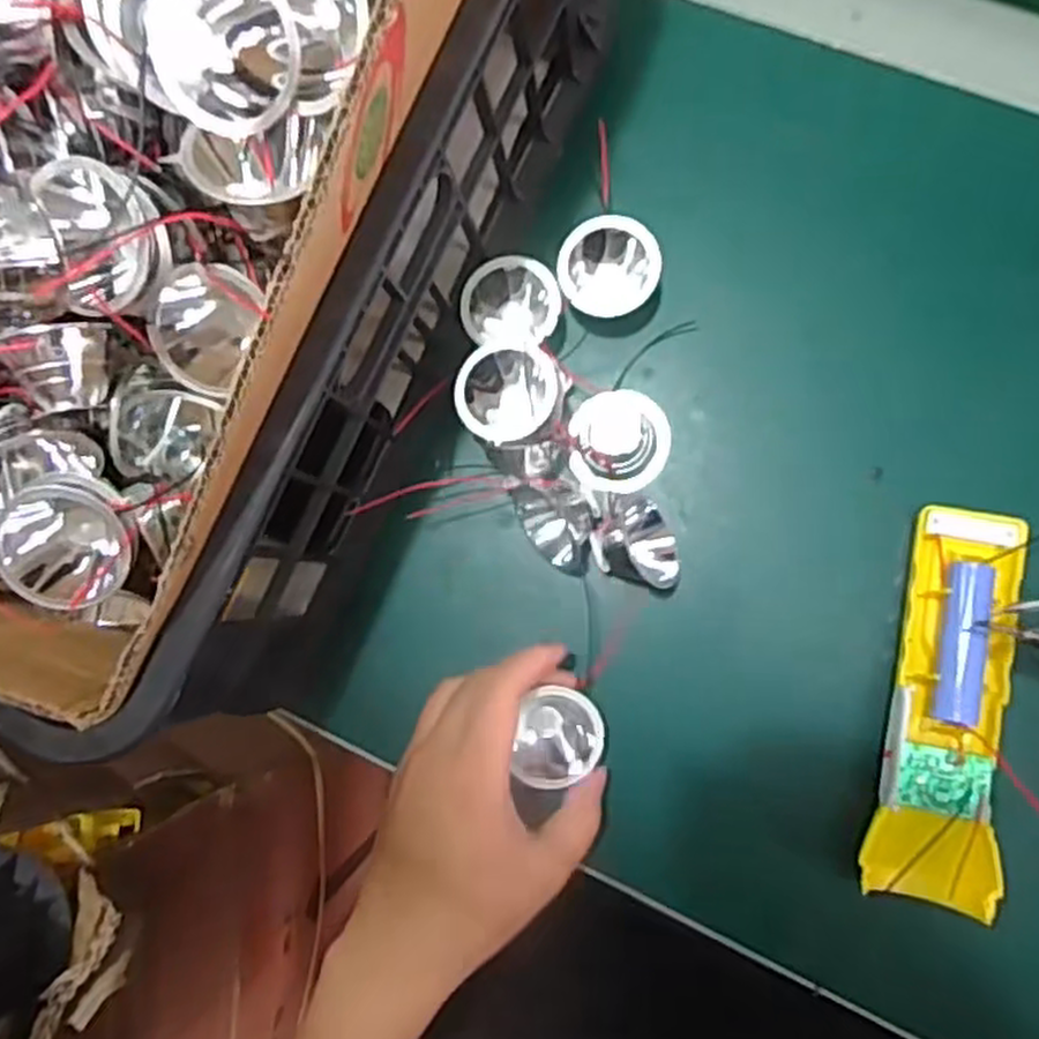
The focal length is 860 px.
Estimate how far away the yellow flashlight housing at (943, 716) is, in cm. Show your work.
Edges: (993, 512), (927, 902)
Actual size ≈ 16.6 cm
Size in the image = sqrt((993 - 927)^2 + (902 - 512)^2) = 396 px
Depth = focal length * actual size / size in the image = 860 * 16.6 / 396 = 36.1 cm
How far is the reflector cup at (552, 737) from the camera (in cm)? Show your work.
Edges: (556, 685), (556, 791)
Actual size ≈ 4.7 cm
Size in the image = 791 - 685 = 106 px
Depth = focal length * actual size / size in the image = 860 * 4.7 / 106 = 38.1 cm
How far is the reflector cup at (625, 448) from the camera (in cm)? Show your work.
Edges: (622, 388), (622, 494)
Actual size ≈ 4.9 cm
Size in the image = 494 - 388 = 106 px
Depth = focal length * actual size / size in the image = 860 * 4.9 / 106 = 39.8 cm
